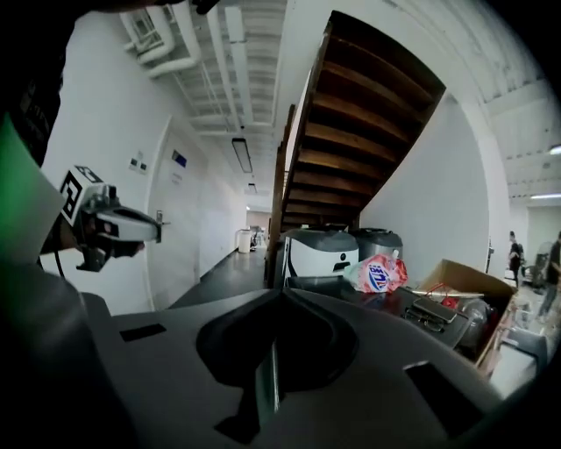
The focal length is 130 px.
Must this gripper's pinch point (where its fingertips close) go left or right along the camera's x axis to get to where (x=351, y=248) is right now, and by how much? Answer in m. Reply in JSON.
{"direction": "right", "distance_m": 0.510}

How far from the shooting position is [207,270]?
237.1 cm

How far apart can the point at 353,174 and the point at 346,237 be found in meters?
1.022

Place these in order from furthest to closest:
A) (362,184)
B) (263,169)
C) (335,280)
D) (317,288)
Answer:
(263,169) → (362,184) → (335,280) → (317,288)

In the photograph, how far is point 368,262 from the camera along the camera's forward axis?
1.687ft

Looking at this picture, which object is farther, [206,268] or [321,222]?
[206,268]

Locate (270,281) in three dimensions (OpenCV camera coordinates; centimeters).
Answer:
(-16.6, 88.1, 196.8)

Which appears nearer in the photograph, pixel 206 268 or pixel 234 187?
pixel 206 268

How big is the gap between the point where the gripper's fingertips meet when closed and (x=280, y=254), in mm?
1141

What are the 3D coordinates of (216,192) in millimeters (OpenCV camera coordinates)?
(-1387, -699, 2632)

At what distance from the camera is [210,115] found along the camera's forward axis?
49.11 inches

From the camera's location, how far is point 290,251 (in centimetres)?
101.7

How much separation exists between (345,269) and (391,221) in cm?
135.2

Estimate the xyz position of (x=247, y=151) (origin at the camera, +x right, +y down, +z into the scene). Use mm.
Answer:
(-563, -1243, 2033)

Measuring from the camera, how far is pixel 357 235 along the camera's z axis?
4.176ft

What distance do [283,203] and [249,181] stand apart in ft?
8.777

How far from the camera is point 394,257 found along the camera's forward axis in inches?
16.98

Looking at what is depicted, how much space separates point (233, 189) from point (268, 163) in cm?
152.9

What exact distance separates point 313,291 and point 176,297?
1.841 m

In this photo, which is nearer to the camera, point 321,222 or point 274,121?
point 274,121

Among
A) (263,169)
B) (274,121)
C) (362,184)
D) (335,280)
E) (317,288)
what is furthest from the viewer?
(263,169)

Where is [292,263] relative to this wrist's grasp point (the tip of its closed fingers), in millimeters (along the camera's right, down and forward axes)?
(91, 234, 865)

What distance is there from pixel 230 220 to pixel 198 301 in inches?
107.13

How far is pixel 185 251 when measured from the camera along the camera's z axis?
1.631m

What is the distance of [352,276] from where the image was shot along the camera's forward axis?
544 mm

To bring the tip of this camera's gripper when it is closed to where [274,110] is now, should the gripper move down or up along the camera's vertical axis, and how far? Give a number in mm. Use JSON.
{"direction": "up", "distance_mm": 1350}

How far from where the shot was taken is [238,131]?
1559mm
